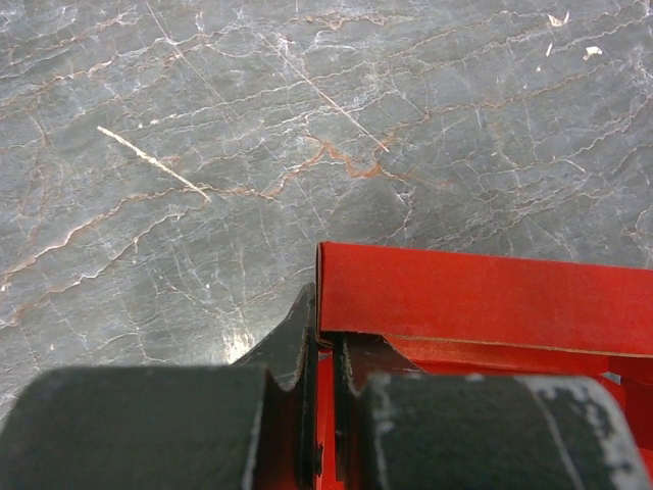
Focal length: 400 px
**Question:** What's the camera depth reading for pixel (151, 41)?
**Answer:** 8.1 inches

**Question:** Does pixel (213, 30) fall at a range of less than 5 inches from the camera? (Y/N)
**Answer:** N

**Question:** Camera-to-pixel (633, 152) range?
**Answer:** 7.7 inches

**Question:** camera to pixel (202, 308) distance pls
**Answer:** 7.1 inches

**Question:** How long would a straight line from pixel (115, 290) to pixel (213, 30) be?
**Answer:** 5.5 inches

